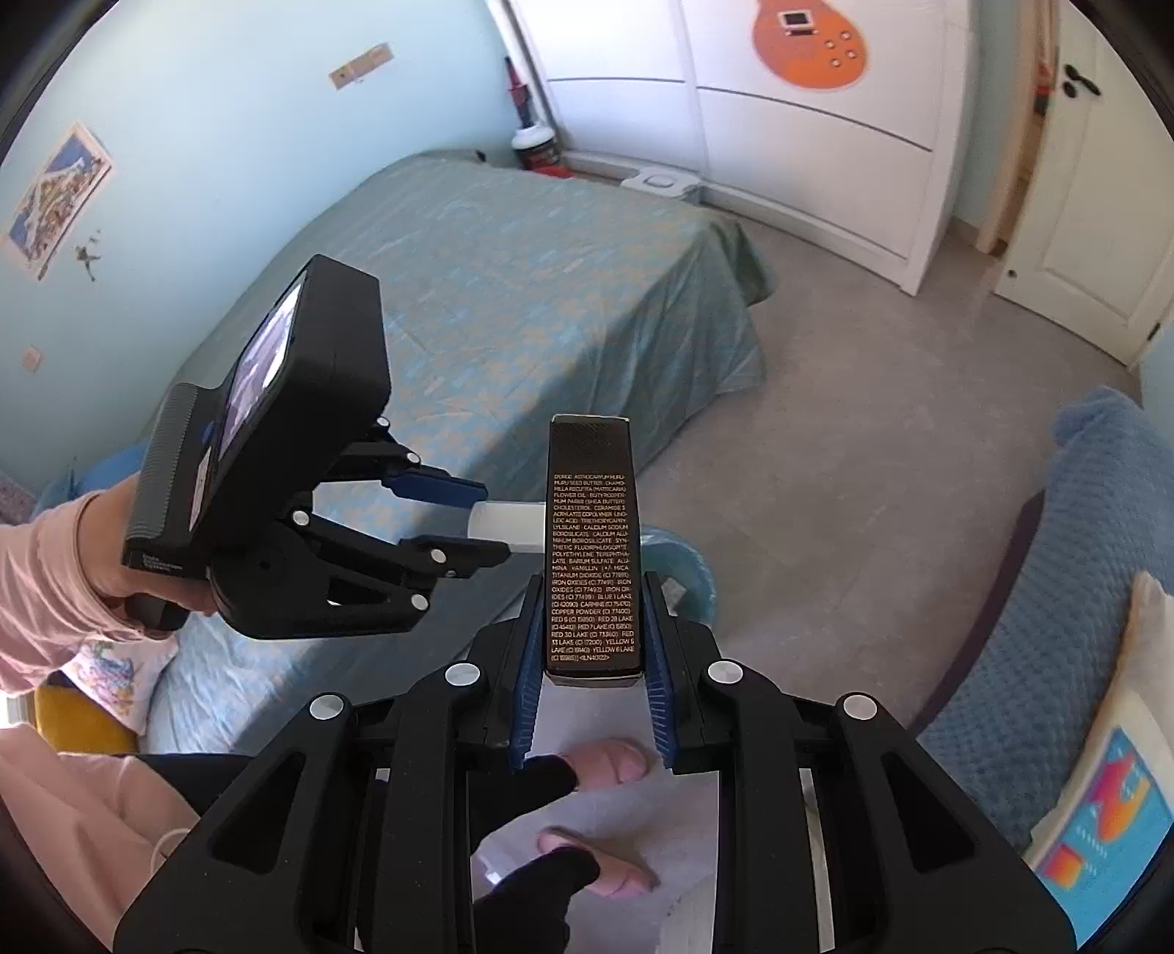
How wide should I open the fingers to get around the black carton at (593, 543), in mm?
24 millimeters

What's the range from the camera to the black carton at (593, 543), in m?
0.115 meters

